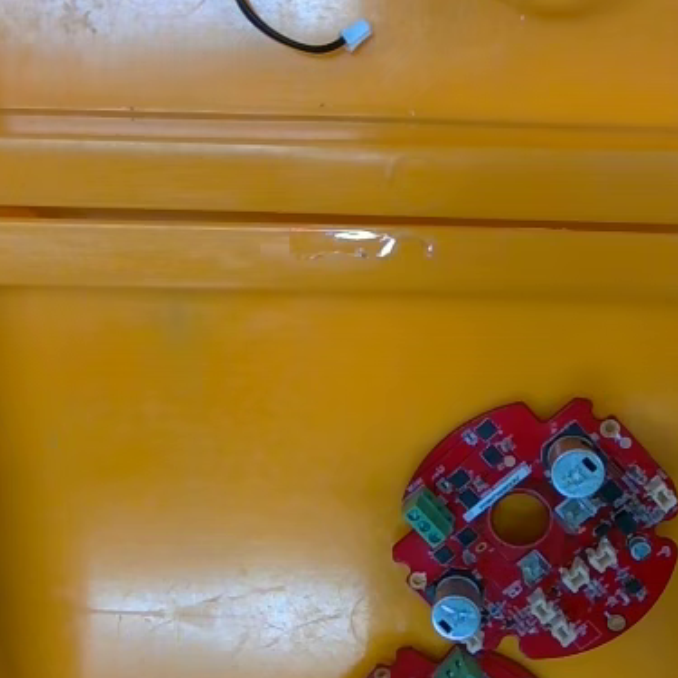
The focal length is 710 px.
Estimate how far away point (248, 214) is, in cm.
15.3
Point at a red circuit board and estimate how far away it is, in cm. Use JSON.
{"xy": [584, 577], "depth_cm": 23.6}
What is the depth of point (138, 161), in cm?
15.0
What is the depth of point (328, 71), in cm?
20.2
